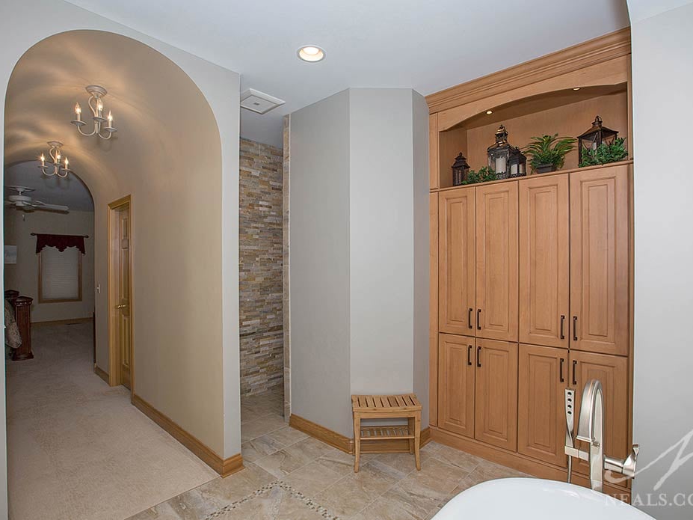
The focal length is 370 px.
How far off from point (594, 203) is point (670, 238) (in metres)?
0.71

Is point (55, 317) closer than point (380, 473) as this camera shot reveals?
No

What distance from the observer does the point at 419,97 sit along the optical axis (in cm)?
302

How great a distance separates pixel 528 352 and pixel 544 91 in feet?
5.99

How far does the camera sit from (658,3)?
5.56ft

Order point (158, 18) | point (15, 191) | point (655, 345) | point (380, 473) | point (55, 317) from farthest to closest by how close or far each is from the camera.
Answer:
point (55, 317) > point (15, 191) > point (380, 473) > point (158, 18) > point (655, 345)

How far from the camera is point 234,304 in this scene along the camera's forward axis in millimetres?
2677

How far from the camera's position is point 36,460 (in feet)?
9.08

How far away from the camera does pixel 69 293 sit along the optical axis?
30.3 feet

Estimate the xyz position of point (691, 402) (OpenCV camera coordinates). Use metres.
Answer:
(1.54, 0.64, 1.66)

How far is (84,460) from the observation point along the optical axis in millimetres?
2781

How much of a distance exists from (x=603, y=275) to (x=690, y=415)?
922mm

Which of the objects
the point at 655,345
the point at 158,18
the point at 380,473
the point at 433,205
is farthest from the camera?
the point at 433,205

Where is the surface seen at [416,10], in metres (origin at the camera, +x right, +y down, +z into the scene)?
(0.38, -1.35, 2.00)

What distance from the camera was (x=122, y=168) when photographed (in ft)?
12.9

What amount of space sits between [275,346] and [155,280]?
1572 mm

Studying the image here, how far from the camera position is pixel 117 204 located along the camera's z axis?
4240 millimetres

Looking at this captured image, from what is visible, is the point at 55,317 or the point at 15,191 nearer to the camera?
the point at 15,191

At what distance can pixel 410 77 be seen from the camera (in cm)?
276

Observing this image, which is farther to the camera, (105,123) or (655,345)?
(105,123)

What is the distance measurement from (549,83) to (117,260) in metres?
4.75

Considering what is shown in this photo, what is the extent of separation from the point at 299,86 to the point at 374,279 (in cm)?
162

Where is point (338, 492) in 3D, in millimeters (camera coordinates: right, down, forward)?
(-53, 1499, 2393)
